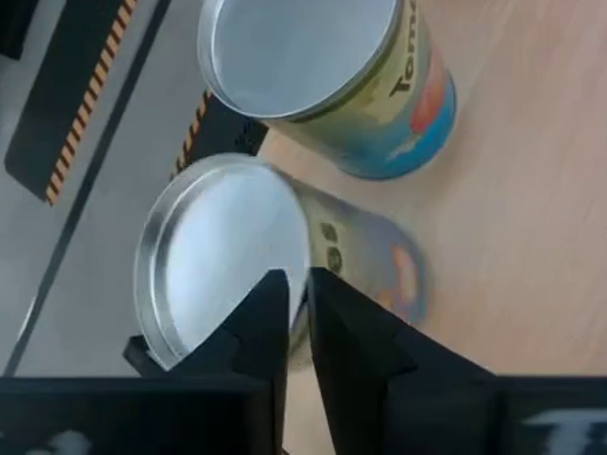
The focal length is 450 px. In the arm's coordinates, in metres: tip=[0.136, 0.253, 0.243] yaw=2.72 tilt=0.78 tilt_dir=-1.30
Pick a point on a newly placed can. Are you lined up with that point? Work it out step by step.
Newly placed can: pixel (244, 221)
Spot straight below the gripper: (403, 299)
Offset right in the image ≈ -0.016 m
Offset up in the image ≈ 0.019 m
Image right, in the arm's axes = (cos(yaw), sin(yaw)) = (cos(2.72), sin(2.72)) = (-0.912, 0.409)
Image up, in the arm's axes = (-sin(yaw), cos(yaw)) = (-0.409, -0.912)
Move = offset right · image right + offset up · image up = -0.016 · (-0.912, 0.409) + 0.019 · (-0.409, -0.912) = (0.007, -0.024) m
Goal = tip + move = (0.136, 0.253) + (0.007, -0.024) = (0.143, 0.229) m
Distance to move = √(0.007² + (-0.024)²) = 0.025 m
Lined up (within 0.02 m)? 0.025 ≥ 0.02, so no
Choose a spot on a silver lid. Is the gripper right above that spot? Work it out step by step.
Silver lid: pixel (299, 11)
Spot straight below the gripper: (403, 299)
Offset right in the image ≈ -0.001 m
Offset up in the image ≈ 0.083 m
Image right, in the arm's axes = (cos(yaw), sin(yaw)) = (cos(2.72), sin(2.72)) = (-0.912, 0.409)
Image up, in the arm's axes = (-sin(yaw), cos(yaw)) = (-0.409, -0.912)
Move = offset right · image right + offset up · image up = -0.001 · (-0.912, 0.409) + 0.083 · (-0.409, -0.912) = (-0.033, -0.076) m
Goal = tip + move = (0.136, 0.253) + (-0.033, -0.076) = (0.103, 0.177) m
Distance to move = √((-0.033)² + (-0.076)²) = 0.083 m
Lined up (within 0.02 m)? 0.083 ≥ 0.02, so no
